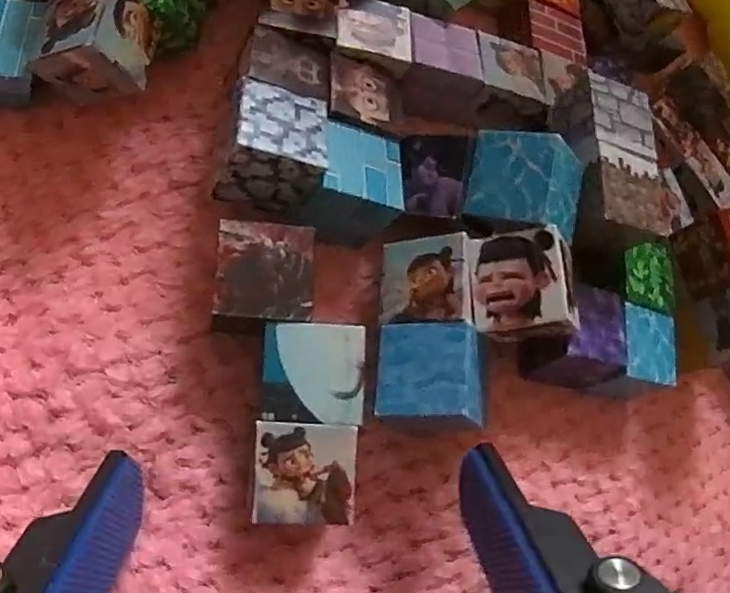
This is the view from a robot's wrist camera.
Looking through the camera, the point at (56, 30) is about 10cm away.
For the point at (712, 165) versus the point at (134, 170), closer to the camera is the point at (134, 170).
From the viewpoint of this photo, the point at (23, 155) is 12cm away.
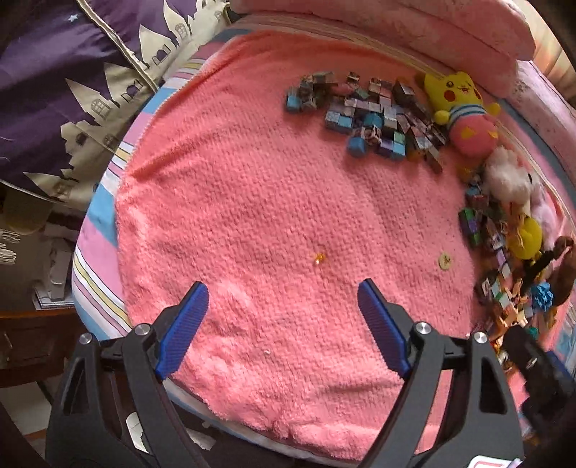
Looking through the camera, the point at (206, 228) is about 29cm away.
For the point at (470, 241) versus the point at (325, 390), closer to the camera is the point at (325, 390).
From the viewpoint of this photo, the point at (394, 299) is 26cm away.
